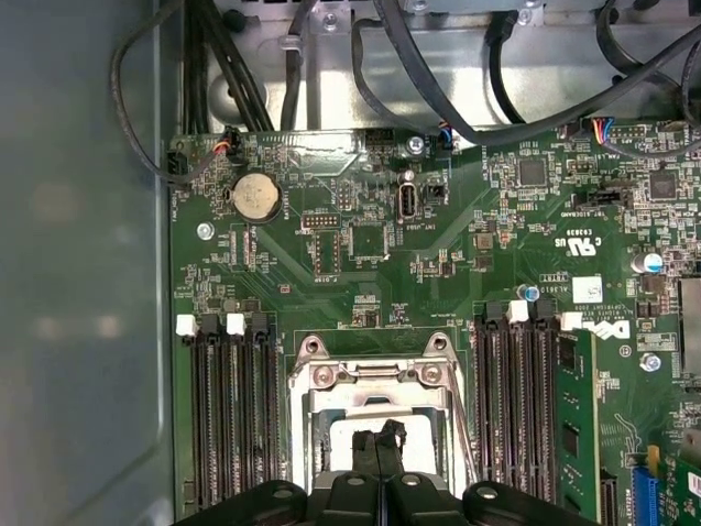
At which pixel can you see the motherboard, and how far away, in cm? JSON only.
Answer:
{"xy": [361, 264], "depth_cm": 19.4}

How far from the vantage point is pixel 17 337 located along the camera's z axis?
0.108 m

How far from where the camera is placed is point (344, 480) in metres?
0.108

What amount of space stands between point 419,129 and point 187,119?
110 millimetres

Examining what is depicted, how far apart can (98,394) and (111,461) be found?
1.02 inches

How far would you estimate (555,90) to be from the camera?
21.0 centimetres

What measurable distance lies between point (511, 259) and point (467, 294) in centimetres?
2.5

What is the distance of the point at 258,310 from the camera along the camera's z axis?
0.632ft

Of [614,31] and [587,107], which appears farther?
[614,31]

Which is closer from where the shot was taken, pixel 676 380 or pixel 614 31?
pixel 676 380

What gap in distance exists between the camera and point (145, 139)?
180 mm

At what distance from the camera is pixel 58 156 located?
0.414ft

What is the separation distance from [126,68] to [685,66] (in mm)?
231

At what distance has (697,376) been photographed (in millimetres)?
190

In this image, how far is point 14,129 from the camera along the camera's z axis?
11.0cm

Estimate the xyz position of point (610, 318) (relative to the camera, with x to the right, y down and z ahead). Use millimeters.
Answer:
(115, 25, 192)

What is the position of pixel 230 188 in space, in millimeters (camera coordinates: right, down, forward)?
(-52, -32, 188)

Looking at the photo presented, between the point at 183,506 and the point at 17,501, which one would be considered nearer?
the point at 17,501
